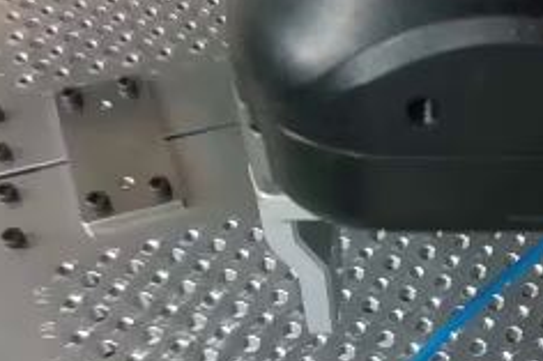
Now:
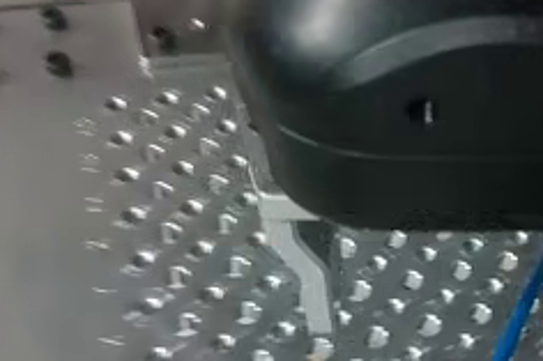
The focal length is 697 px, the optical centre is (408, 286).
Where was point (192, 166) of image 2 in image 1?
[132, 320]
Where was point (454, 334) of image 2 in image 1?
out of view
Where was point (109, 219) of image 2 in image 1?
out of view
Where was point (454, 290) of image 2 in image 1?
out of view
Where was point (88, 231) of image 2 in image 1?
out of view
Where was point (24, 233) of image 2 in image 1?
out of view
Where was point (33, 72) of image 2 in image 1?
out of view
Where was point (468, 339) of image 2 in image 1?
out of view
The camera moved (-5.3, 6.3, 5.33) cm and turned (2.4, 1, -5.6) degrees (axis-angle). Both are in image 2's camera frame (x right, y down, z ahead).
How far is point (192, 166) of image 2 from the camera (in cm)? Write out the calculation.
In image 1: (132, 320)
Lens distortion: small
Corrected for the turn = (132, 320) rotated by (-2.4, -1, 5.6) degrees = (114, 322)
Disparity in y = 322 − 166 = 156 px
Pixels from centre = 322 − 286 = 36 px
Depth = (focal length × move down − pixels from centre × move ahead) ÷ disparity = (697 × 6.3 − 36 × 5.33) ÷ 156 = (4391.1 − 191.88) ÷ 156 = 4199.22 ÷ 156 = 26.9 cm
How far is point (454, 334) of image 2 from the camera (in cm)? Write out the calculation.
In image 1: out of view, so can't triangulate
Estimated depth ≈ 24.8 cm
